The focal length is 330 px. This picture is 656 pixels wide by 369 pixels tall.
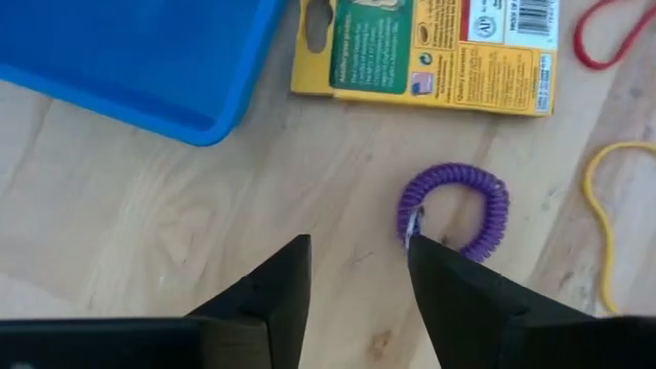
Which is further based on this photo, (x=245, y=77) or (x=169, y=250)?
(x=169, y=250)

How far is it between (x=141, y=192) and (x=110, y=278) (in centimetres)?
4.1

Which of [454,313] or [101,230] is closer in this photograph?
[454,313]

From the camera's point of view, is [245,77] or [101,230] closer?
[245,77]

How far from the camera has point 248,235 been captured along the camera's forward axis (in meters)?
0.149

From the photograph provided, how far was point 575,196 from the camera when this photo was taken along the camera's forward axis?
0.505ft

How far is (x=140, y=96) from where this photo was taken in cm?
14.5

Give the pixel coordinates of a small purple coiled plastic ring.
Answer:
[454, 209]

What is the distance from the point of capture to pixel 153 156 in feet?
0.485

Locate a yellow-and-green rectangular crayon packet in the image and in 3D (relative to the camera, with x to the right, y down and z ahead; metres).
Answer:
[425,46], at (0.041, -0.060, 0.141)

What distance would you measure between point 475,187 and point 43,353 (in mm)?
150

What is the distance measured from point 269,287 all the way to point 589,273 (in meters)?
0.159

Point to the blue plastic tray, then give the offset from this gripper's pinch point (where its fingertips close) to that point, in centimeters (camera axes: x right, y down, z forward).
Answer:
(134,62), offset (-9.7, -7.5, 3.6)

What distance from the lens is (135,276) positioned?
0.147 m

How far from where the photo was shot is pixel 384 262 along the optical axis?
151mm

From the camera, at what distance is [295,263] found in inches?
3.24

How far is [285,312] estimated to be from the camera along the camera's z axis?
7.0 centimetres

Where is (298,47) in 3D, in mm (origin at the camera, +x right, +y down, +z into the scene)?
(-14, -60, 142)

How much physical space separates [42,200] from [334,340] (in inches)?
5.70

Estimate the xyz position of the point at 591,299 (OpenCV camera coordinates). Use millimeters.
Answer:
(122, 52, 153)
